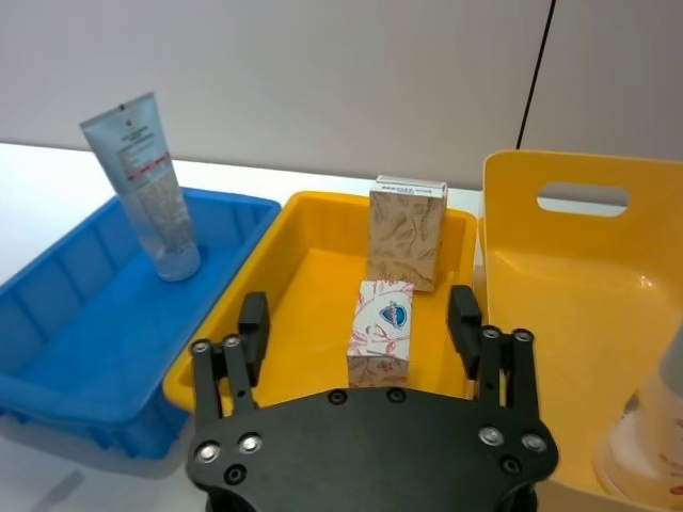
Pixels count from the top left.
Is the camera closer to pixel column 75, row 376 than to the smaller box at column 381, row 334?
no
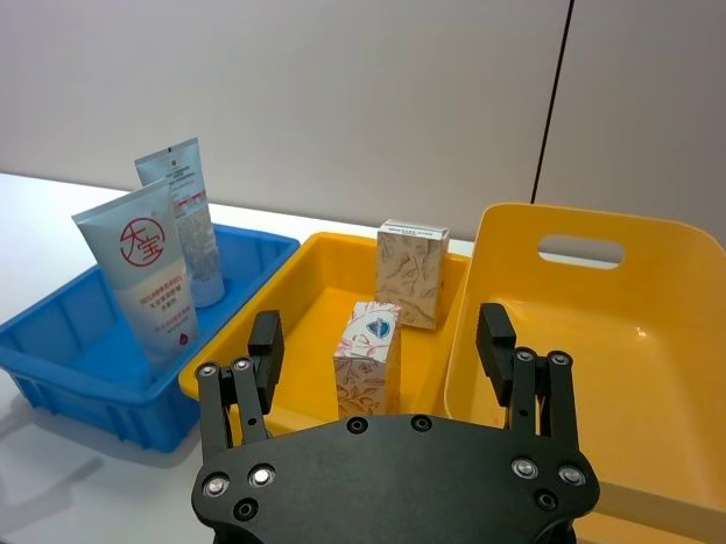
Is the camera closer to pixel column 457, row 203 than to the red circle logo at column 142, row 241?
no
